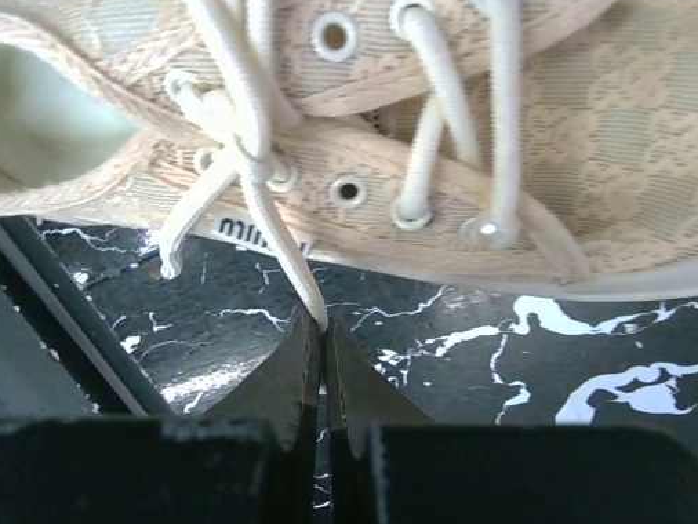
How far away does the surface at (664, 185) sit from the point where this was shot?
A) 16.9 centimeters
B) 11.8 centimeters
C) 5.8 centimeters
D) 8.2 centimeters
B
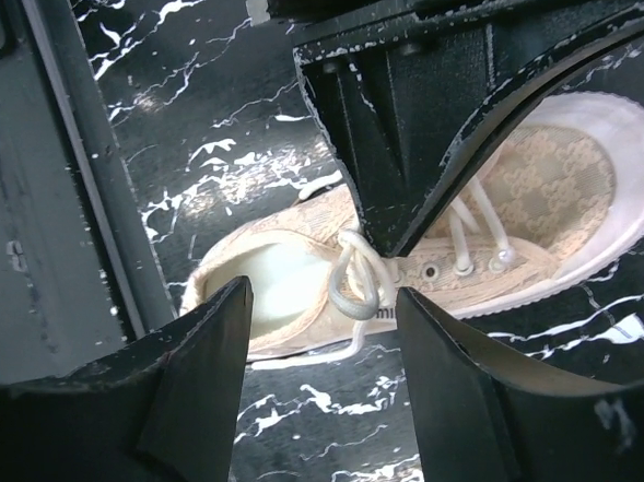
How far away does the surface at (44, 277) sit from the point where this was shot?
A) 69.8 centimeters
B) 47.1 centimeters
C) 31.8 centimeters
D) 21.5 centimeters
C
